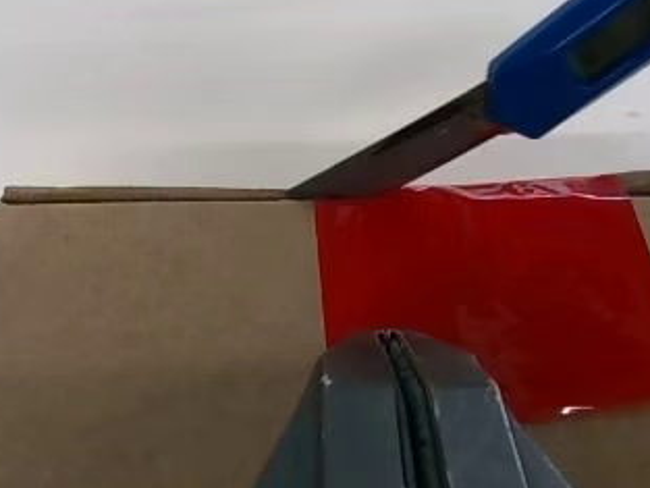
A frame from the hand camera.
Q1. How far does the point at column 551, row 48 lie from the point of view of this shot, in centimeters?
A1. 10.8 centimeters

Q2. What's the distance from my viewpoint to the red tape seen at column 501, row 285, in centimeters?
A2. 11.7 centimeters

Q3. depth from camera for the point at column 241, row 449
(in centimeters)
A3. 9.6 centimeters

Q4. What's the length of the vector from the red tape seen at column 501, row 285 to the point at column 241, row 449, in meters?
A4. 0.045 meters

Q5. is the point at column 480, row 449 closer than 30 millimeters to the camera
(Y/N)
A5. N

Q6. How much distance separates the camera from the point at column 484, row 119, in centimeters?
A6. 11.8 centimeters

